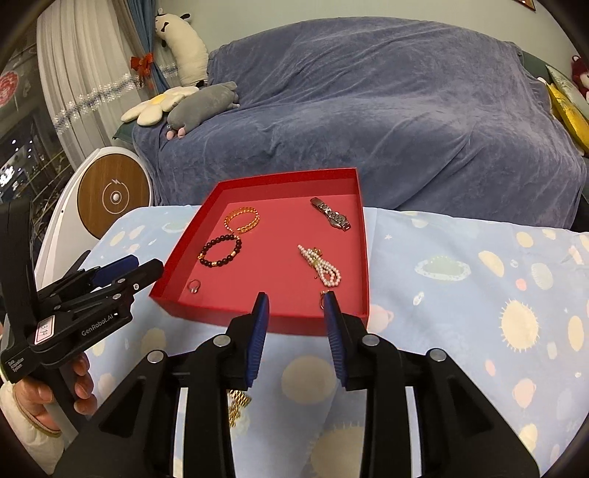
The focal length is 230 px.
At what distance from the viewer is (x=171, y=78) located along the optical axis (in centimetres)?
128.9

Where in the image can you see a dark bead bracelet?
[220, 252]

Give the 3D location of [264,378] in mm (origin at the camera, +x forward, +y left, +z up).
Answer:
(187, 30, -135)

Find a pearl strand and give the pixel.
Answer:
(320, 266)

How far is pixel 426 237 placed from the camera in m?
0.259

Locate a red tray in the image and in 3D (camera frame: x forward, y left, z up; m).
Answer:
(177, 257), at (0.276, 0.159, -0.026)

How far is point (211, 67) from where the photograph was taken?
117.8cm

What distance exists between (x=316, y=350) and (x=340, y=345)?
13.7cm

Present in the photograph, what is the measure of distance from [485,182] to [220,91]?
130.4cm

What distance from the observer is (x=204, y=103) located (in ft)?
3.133

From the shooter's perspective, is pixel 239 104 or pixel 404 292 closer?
pixel 404 292

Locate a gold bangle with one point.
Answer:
(243,219)

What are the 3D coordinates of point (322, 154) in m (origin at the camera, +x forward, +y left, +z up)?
(0.729, -0.094, 0.285)

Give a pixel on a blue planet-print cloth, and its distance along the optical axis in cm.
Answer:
(479, 294), 18.7 cm

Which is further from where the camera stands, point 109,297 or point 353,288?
point 353,288

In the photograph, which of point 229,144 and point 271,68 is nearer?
point 229,144

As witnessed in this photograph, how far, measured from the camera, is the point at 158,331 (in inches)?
9.45

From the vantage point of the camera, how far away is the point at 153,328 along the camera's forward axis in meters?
0.244

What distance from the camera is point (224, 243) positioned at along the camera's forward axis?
335 mm

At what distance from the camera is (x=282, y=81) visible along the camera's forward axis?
3.233ft

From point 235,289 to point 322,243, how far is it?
0.417ft

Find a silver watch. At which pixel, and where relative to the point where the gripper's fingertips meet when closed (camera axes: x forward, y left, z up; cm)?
[330,214], offset (19.6, -5.0, 7.1)

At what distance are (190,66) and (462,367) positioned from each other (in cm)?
200.6
